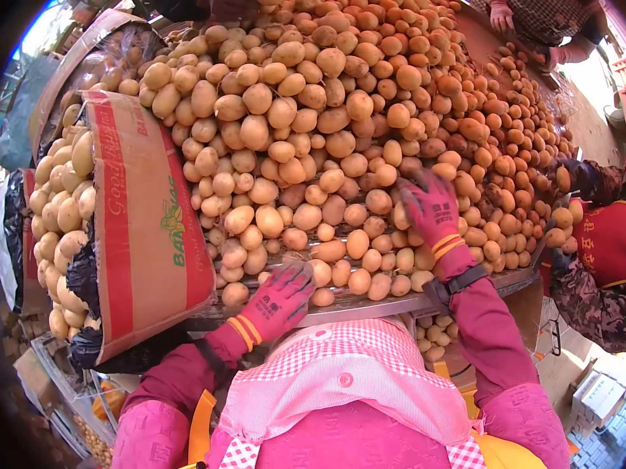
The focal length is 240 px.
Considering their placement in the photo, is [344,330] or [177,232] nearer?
[177,232]

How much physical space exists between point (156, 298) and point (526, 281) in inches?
29.99

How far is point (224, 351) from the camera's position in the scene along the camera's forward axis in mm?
310

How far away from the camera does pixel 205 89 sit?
0.296 meters

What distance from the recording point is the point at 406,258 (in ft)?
1.441

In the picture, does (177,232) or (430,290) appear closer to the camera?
(177,232)

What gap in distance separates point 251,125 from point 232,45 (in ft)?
0.592

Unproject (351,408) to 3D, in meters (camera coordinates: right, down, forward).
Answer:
(0.033, 0.165, 0.181)

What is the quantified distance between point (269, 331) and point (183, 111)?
396 mm

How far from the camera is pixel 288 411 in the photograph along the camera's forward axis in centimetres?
17.2

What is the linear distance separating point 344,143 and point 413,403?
0.390m

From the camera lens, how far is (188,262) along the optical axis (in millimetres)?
336

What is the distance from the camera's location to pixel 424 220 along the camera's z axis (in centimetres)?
36.1

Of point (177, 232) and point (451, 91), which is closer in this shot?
point (177, 232)

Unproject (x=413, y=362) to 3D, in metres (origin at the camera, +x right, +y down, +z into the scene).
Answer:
(0.156, 0.204, 0.319)

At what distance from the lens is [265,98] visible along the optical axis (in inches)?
11.95

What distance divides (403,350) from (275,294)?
0.766 ft

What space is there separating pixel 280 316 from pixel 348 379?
0.192m

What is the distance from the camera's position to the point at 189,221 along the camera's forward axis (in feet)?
1.216

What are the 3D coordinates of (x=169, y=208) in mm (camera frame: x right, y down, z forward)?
(-209, -38, 302)

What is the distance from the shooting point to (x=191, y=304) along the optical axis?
1.130 feet
